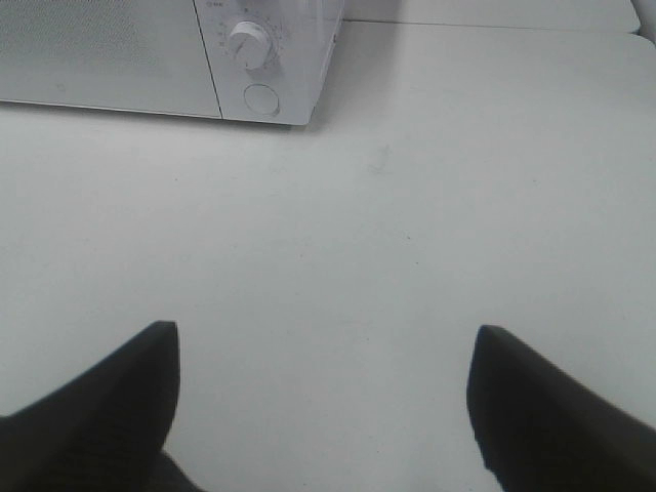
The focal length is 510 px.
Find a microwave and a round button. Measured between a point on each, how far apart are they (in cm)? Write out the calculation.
Microwave: pixel (247, 60), depth ≈ 45.3 cm
Round button: pixel (260, 97), depth ≈ 50.1 cm
Difference in the image plane ≈ 2.1 cm
Depth difference = 50.1 − 45.3 = 4.8 cm
Distance = √(difference in the image plane² + depth difference²) = √(2.1² + 4.8²) = 5.2 cm
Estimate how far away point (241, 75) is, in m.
0.484
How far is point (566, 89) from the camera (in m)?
0.567
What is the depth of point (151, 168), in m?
0.515
